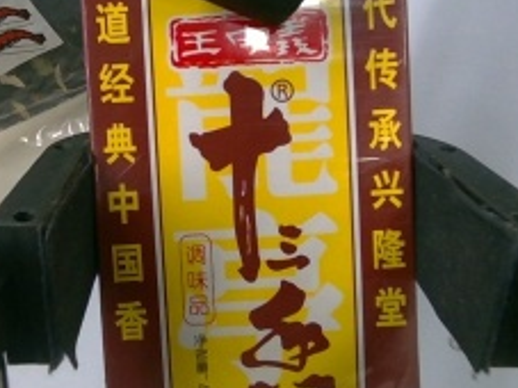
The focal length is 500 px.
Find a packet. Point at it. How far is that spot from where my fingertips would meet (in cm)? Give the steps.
Where the fingertips would meet: pixel (238, 172), depth ≈ 11.4 cm
Packet: pixel (252, 112), depth ≈ 8.1 cm
Forward = object depth − fingertip depth = 8.1 − 11.4 = -3.3 cm
Right of the fingertips ≈ -0.1 cm
Down from the fingertips ≈ -1.2 cm
Total distance = √(forward² + right² + down²) = √((-3.3)² + (-0.1)² + (-1.2)²) = 3.5 cm
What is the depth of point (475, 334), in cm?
6.9
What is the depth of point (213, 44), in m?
0.080
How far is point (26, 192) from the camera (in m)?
0.073
